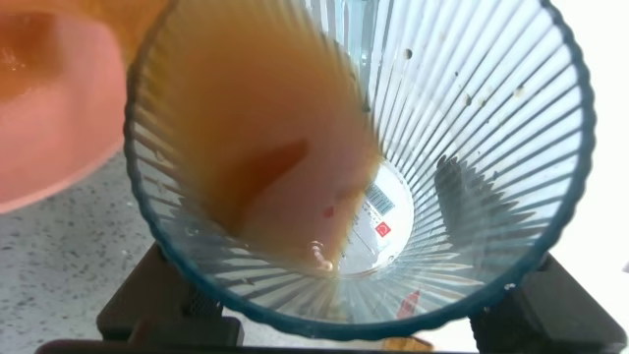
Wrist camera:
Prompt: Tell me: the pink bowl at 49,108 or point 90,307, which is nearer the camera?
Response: Pretty sure it's the pink bowl at 49,108.

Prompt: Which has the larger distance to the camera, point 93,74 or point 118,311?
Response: That would be point 93,74.

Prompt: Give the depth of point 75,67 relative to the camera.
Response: 14.0cm, roughly.

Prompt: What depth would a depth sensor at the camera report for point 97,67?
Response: Close to 13.9cm.

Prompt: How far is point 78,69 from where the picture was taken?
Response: The depth is 14.0cm.

